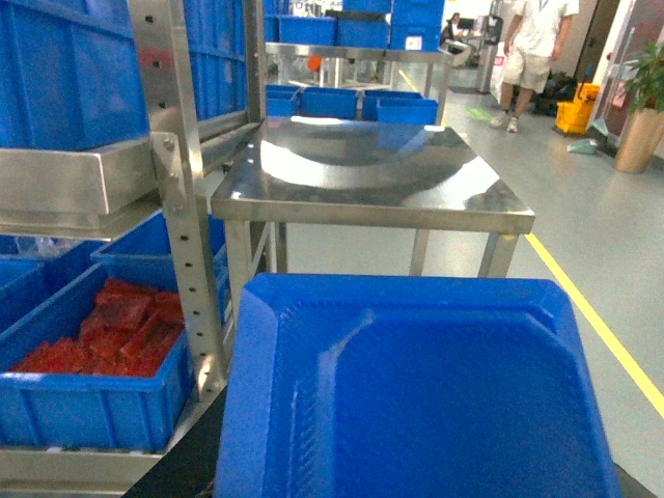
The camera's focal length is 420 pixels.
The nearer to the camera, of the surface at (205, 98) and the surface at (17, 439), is the surface at (17, 439).
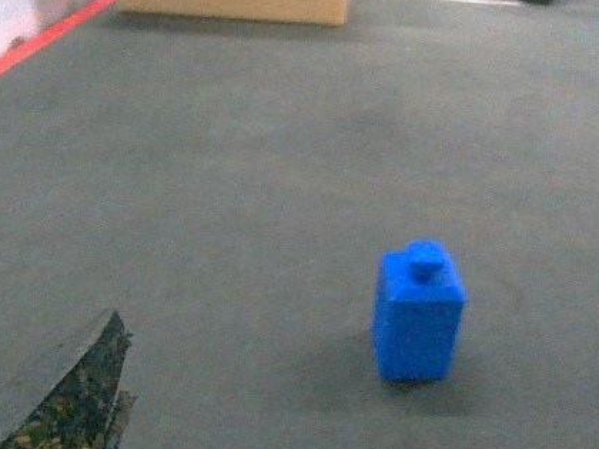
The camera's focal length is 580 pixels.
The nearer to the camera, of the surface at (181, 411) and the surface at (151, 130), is the surface at (181, 411).
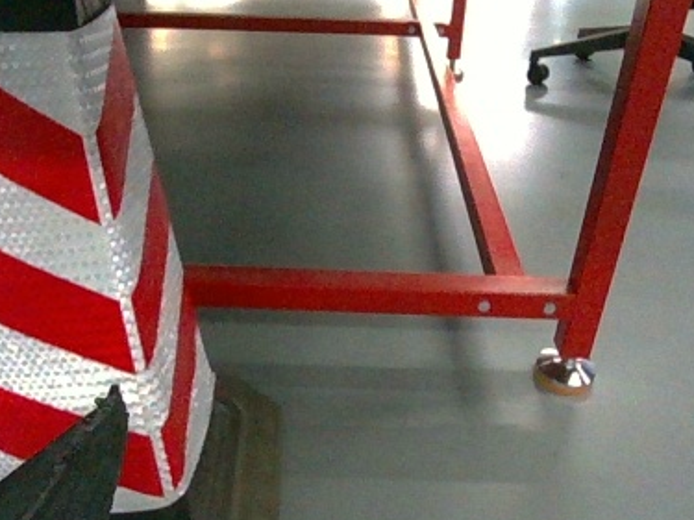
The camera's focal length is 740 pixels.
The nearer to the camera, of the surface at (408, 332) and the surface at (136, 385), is the surface at (136, 385).
